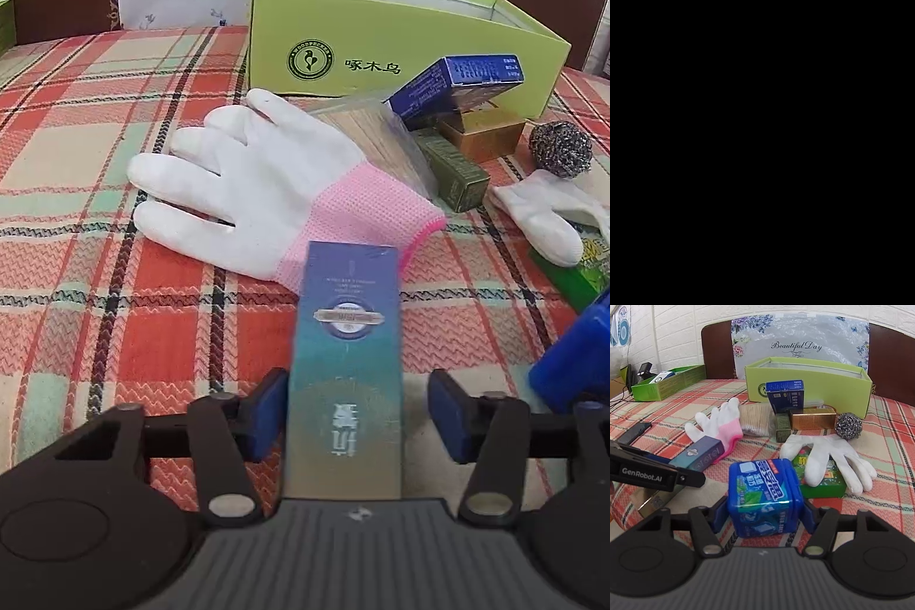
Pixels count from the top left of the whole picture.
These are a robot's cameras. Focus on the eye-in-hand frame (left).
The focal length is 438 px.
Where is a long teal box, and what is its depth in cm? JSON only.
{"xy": [346, 343], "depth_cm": 14.3}
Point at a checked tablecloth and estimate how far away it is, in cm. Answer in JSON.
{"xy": [71, 320], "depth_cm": 16.0}
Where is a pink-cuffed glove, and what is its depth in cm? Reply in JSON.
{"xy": [272, 185], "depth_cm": 21.3}
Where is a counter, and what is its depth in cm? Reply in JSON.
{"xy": [71, 285], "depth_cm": 17.1}
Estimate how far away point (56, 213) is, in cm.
20.4
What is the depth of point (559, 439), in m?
0.087
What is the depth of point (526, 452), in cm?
7.4
